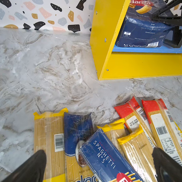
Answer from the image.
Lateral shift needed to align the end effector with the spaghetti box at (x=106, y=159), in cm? 1.6 centimeters right.
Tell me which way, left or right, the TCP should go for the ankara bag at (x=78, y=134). Left.
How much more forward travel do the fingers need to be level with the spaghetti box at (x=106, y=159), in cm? 9.7 centimeters.
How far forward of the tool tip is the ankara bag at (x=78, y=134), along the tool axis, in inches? 6.0 inches.
